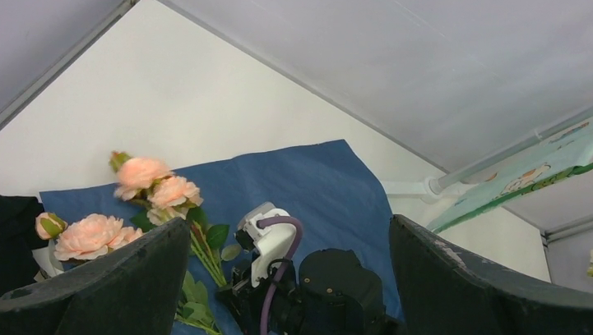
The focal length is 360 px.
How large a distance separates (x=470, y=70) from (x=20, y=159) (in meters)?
0.753

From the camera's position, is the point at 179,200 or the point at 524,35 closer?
the point at 179,200

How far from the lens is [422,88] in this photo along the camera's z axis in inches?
29.48

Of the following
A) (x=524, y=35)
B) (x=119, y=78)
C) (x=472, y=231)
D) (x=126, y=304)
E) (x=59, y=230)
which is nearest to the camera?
(x=126, y=304)

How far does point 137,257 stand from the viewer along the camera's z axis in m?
0.098

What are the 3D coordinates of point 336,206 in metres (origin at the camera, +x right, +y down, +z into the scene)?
(0.073, 0.071, 0.644)

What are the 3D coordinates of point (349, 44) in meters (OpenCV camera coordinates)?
(0.105, -0.243, 0.713)

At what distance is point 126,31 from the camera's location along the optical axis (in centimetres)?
62.1

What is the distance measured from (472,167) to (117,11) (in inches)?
28.82

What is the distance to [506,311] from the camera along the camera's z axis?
6.7 cm

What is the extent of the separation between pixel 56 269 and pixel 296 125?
46.3 centimetres

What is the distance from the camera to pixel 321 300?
288 millimetres

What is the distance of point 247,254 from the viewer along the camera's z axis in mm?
497

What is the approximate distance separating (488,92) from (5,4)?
79.2 centimetres

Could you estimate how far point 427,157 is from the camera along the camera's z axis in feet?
2.895

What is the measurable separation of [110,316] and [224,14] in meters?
0.734

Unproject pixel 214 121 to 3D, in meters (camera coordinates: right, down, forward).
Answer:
(-0.142, -0.078, 0.614)

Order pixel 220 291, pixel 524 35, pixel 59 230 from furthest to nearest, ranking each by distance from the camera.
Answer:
1. pixel 524 35
2. pixel 220 291
3. pixel 59 230

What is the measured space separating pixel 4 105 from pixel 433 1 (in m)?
0.676

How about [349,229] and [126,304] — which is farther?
[349,229]

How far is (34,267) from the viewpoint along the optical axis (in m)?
0.365

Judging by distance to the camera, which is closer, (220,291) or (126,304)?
(126,304)

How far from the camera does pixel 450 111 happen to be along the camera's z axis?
0.775 meters
